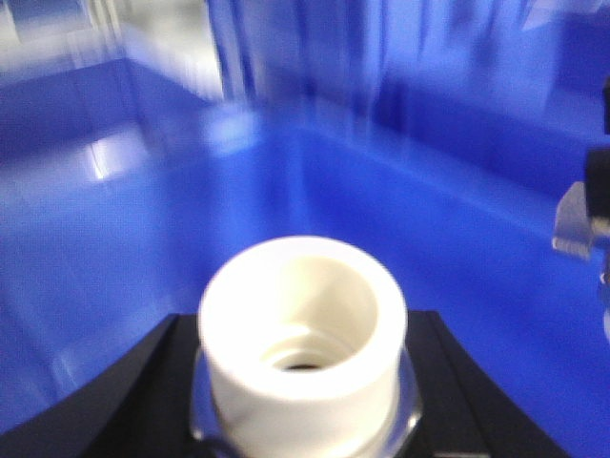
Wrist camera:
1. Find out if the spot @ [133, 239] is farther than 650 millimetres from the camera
No.
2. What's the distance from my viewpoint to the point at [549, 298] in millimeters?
The camera is 308 millimetres from the point at [549, 298].
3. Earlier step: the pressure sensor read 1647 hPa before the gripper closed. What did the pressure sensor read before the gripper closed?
The pressure sensor read 1647 hPa.
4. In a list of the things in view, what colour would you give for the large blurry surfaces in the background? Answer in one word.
Blue
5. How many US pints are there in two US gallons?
16 pints
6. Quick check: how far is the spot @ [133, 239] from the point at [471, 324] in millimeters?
Just about 285 millimetres.
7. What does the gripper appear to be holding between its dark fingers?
A white, rounded object with a hole
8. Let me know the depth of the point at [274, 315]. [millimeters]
Roughly 104 millimetres.
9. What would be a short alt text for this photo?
Gripper close-up against blurry blue surfaces
